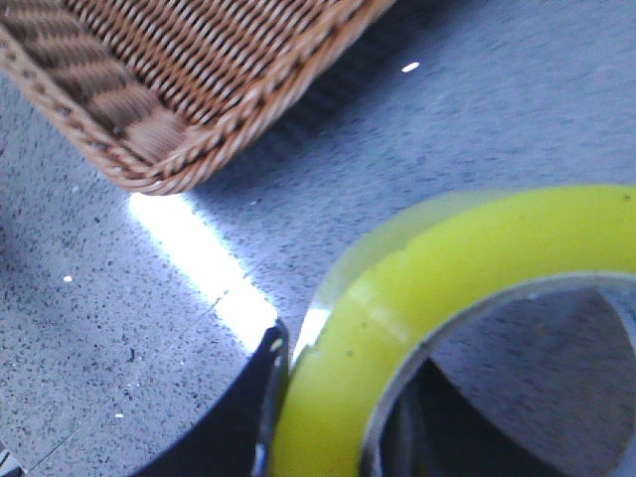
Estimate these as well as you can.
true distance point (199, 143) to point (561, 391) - 20.7 centimetres.
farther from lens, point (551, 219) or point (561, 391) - Point (561, 391).
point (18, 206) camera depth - 27.4 centimetres.
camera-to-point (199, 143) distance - 20.0 centimetres.
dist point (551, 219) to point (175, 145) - 19.3 centimetres.
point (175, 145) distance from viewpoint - 23.3 centimetres.
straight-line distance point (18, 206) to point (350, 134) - 18.9 centimetres.
